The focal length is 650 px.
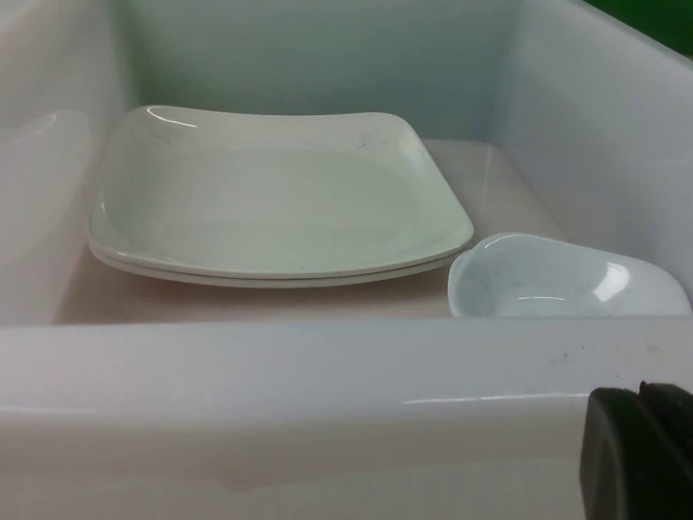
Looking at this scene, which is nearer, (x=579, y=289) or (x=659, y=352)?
(x=659, y=352)

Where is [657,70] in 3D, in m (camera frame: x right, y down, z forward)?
(0.192, -0.117, 0.394)

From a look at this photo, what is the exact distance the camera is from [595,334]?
0.151m

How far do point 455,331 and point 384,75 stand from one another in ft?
1.556

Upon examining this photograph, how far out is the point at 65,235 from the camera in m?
0.387

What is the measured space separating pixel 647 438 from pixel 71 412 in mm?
110

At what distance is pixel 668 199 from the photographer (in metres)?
0.382

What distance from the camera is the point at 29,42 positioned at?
1.161 ft

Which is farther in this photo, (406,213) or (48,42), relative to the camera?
(406,213)

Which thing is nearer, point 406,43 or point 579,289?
point 579,289

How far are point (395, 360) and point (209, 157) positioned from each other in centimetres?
41.9

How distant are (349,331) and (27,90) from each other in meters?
0.274

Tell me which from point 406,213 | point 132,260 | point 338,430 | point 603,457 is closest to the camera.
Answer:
point 603,457

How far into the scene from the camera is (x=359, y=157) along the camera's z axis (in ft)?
1.825

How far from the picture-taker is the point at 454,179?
55.0 centimetres

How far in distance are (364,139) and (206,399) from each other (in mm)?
455

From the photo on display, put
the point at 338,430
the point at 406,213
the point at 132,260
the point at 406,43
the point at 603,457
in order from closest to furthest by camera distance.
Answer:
the point at 603,457 → the point at 338,430 → the point at 132,260 → the point at 406,213 → the point at 406,43

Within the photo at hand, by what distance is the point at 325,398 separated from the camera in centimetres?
14.0

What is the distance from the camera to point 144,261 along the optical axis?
36.5cm

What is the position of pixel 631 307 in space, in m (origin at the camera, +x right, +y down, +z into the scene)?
(0.164, 0.027, 0.366)

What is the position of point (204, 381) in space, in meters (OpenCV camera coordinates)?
(-0.030, 0.026, 0.143)

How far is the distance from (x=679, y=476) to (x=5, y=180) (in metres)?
0.315

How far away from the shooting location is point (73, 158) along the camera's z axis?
0.413 m
